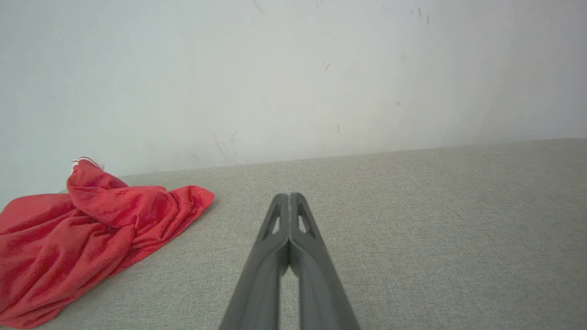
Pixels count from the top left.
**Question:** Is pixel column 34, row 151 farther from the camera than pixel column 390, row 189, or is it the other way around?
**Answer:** pixel column 34, row 151

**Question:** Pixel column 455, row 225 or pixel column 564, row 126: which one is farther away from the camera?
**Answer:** pixel column 564, row 126

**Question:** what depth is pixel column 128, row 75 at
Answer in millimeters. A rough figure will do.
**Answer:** about 464 mm

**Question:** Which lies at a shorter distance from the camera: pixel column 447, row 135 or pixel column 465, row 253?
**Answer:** pixel column 465, row 253

